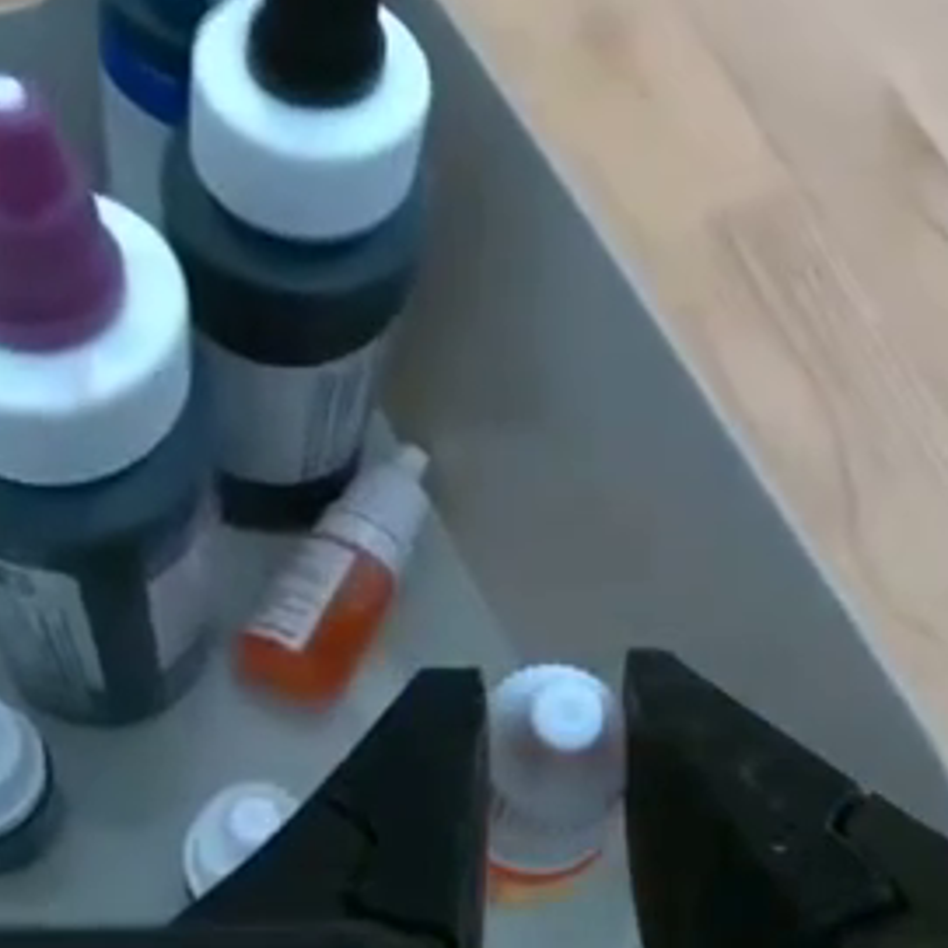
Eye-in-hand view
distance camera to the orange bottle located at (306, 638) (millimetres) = 177
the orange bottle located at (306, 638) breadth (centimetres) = 1.8
